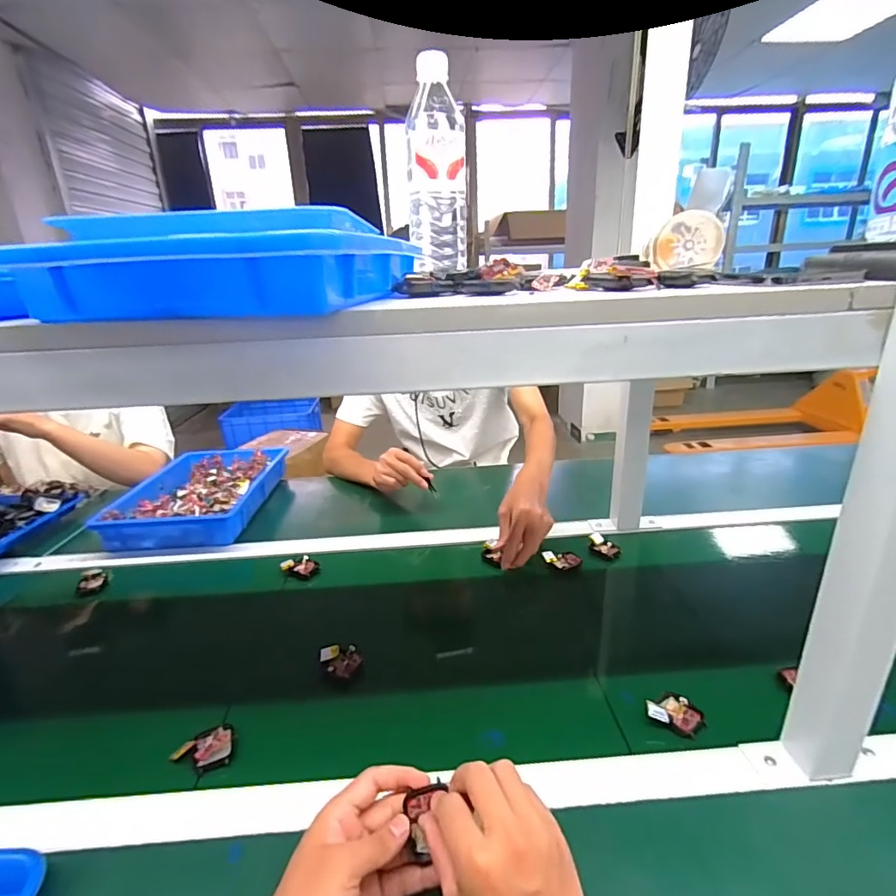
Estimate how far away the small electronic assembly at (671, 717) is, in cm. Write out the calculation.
Edges: (647, 700), (701, 729)
Physical size ~ 6.3 cm
Size in pixels = sqrt((701 - 647)**2 + (729 - 700)**2) = 61 px
Focal length ~ 490 px
Depth = focal length * physical size / size in pixels = 490 * 6.3 / 61 = 50.6 cm
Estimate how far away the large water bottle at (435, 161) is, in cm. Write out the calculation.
Edges: (432, 49), (439, 273)
Physical size ~ 23.2 cm
Size in pixels = sqrt((439 - 432)**2 + (273 - 49)**2) = 224 px
Depth = focal length * physical size / size in pixels = 490 * 23.2 / 224 = 50.8 cm
